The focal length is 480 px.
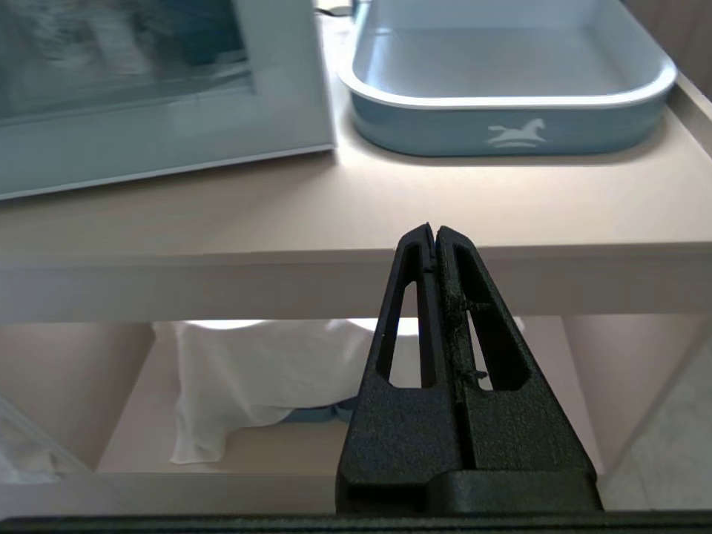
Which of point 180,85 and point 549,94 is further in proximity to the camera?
point 549,94

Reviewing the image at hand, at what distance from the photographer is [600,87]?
541 mm

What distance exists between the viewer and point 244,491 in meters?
0.825

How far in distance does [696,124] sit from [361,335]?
449 mm

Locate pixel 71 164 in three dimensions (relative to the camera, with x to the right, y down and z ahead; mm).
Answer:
(-267, -97, 478)

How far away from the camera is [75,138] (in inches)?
18.16

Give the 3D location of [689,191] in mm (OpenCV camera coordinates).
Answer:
(296, -67, 407)

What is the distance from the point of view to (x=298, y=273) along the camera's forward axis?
0.423m

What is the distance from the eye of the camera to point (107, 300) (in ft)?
1.526

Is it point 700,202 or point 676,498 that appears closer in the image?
point 700,202

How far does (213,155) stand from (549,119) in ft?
1.045

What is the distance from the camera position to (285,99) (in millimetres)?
435

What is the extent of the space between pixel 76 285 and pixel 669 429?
1276 millimetres

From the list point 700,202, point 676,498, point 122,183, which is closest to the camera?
point 700,202

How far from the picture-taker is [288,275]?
1.395 ft

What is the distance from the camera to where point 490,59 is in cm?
62.7

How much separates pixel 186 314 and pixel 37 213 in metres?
0.163

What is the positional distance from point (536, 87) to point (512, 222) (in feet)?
0.838

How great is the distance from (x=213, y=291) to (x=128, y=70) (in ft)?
0.650

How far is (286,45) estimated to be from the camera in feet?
1.323

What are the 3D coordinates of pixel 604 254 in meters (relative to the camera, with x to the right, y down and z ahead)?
(0.204, -0.011, 0.383)

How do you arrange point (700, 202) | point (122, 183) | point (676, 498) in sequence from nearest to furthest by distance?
point (700, 202)
point (122, 183)
point (676, 498)

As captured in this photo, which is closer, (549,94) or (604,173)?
(604,173)
